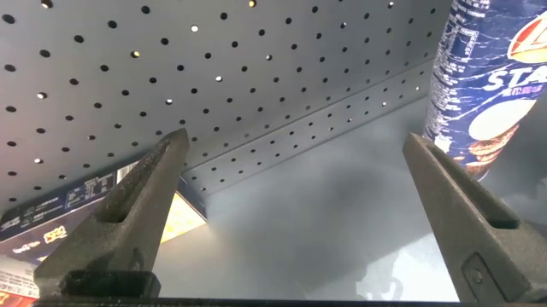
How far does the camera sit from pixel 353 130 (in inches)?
14.21

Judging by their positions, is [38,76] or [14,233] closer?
[38,76]

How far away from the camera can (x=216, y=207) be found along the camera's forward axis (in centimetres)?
33.7

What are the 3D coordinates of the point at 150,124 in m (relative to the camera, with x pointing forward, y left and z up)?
(0.258, 0.115, 0.030)

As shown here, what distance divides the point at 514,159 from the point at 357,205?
0.170 m

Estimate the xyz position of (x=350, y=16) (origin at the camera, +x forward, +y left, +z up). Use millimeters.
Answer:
(253, -67, 126)

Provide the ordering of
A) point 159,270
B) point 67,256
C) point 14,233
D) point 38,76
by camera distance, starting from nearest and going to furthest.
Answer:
point 67,256 → point 38,76 → point 14,233 → point 159,270

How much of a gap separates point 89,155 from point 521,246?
0.976ft

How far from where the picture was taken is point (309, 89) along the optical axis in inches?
11.56

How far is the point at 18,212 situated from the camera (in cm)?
25.4

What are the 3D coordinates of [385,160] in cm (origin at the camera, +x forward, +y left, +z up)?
(32.4, -12.6, -0.4)

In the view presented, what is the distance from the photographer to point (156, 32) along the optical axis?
0.682 ft

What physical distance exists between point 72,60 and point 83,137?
7.1cm

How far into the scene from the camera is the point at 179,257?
0.305m

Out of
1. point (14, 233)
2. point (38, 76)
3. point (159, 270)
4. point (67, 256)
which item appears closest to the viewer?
point (67, 256)

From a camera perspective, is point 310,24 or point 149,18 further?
point 310,24

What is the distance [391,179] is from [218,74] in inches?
8.28

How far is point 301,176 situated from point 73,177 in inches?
9.19

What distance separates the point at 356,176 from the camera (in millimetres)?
320

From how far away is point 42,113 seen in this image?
214mm

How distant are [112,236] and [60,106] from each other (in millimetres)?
200

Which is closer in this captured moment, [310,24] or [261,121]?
[310,24]

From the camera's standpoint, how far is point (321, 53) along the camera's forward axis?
269mm
